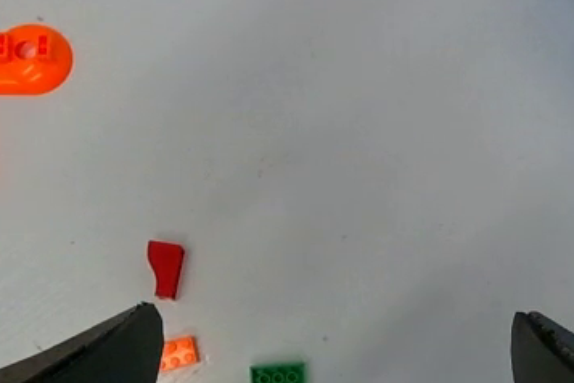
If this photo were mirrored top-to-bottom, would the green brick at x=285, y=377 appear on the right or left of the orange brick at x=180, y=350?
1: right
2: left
1
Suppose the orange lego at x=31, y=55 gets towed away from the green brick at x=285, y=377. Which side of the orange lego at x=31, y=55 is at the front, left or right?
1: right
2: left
2
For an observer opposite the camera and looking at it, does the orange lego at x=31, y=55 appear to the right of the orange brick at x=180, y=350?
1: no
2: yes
2
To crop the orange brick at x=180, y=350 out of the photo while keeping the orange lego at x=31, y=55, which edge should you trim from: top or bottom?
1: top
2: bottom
2
